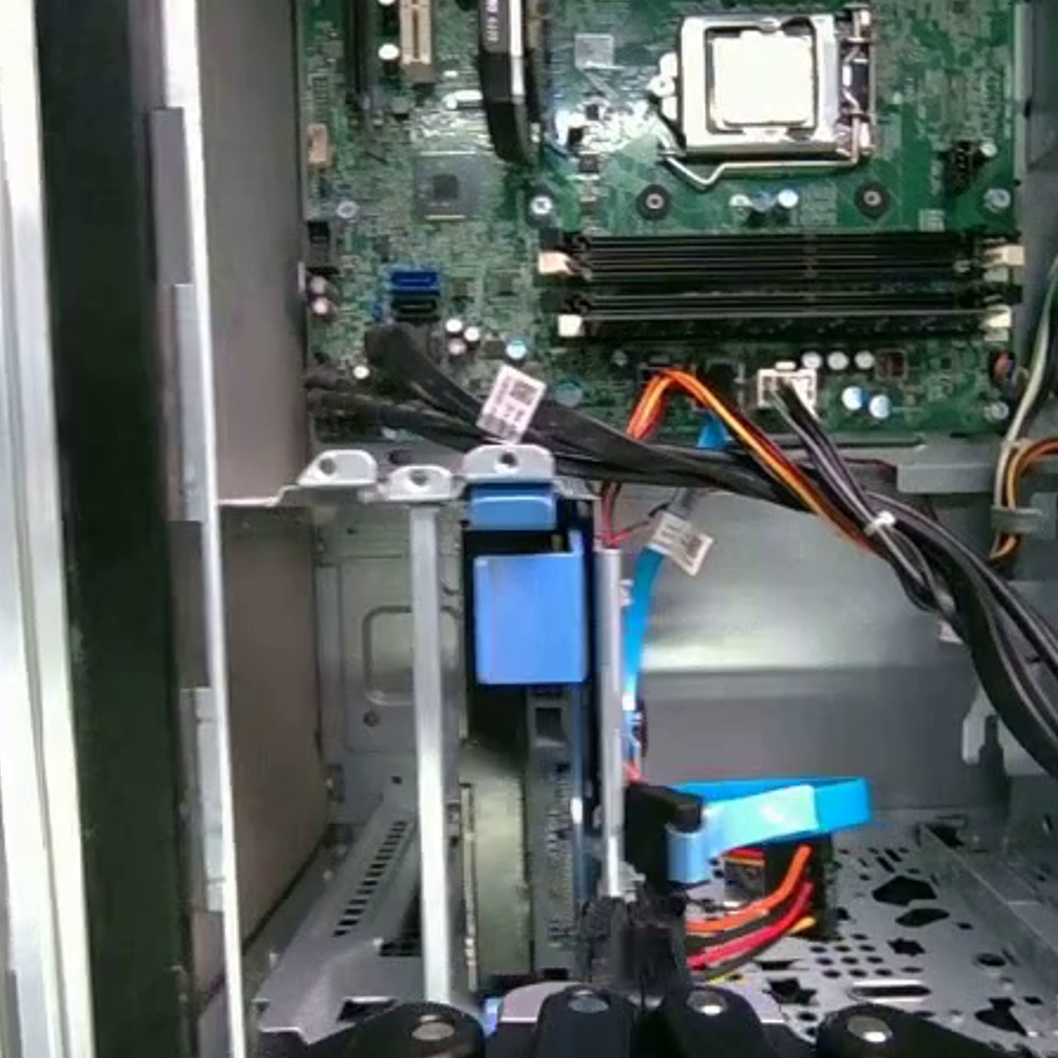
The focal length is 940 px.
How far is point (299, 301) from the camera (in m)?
0.314
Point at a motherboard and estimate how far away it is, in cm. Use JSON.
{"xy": [753, 190], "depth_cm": 31.8}
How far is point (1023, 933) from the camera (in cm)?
25.9
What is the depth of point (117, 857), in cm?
17.4
